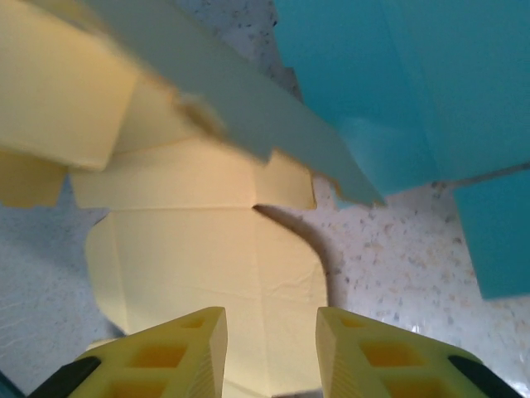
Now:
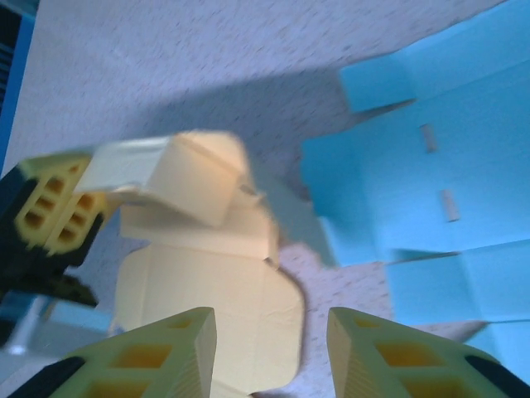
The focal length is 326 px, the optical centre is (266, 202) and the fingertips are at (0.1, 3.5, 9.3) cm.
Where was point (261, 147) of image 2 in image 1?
[216, 20]
